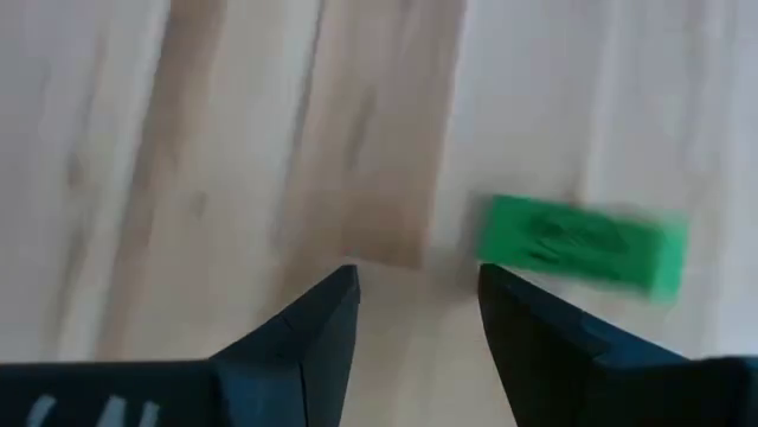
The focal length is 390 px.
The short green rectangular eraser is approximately 0.021 metres in width.
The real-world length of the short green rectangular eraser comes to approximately 0.063 metres.
